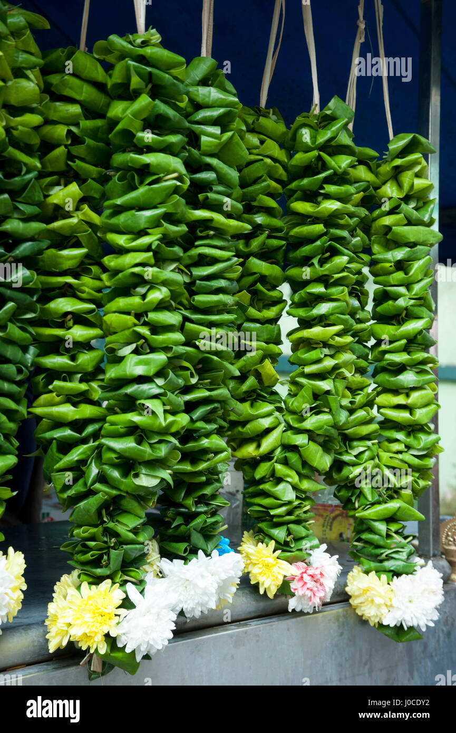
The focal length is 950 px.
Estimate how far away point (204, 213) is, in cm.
88.5
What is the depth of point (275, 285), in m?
1.016
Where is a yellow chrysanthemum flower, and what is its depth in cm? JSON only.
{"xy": [60, 613], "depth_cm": 81.9}
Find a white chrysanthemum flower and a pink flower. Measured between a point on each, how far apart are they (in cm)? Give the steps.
White chrysanthemum flower: at (147, 620), depth ≈ 81.3 cm
Pink flower: at (308, 582), depth ≈ 98.0 cm
Difference in the image plane ≈ 15.2 cm
Depth difference = 98.0 - 81.3 = 16.7 cm
Total distance = sqrt(difference in the image plane^2 + depth difference^2) = sqrt(15.2^2 + 16.7^2) = 22.6 cm
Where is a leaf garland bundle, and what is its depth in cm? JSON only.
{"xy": [136, 302], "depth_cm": 82.2}
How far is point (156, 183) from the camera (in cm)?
83.7
